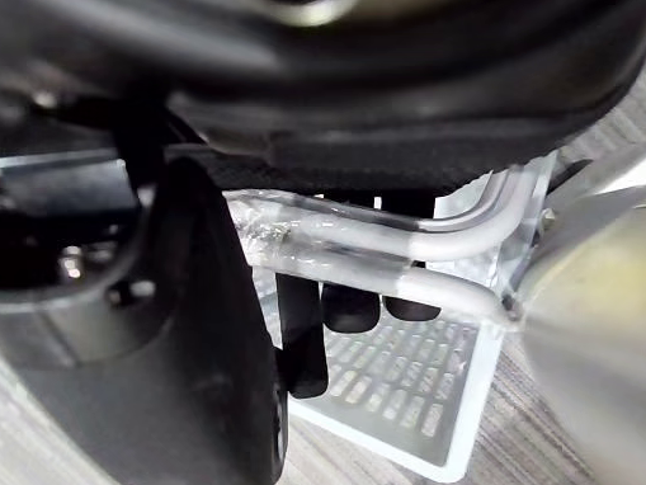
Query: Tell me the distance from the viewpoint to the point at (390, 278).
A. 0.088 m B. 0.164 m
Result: A
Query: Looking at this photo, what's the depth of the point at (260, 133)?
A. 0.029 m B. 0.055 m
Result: B
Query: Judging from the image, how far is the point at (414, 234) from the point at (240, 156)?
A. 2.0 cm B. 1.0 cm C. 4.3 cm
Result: C
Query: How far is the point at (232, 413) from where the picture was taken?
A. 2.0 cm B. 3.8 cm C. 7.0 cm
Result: C
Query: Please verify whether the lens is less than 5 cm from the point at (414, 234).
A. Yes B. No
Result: B
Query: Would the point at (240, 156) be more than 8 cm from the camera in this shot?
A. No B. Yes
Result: A
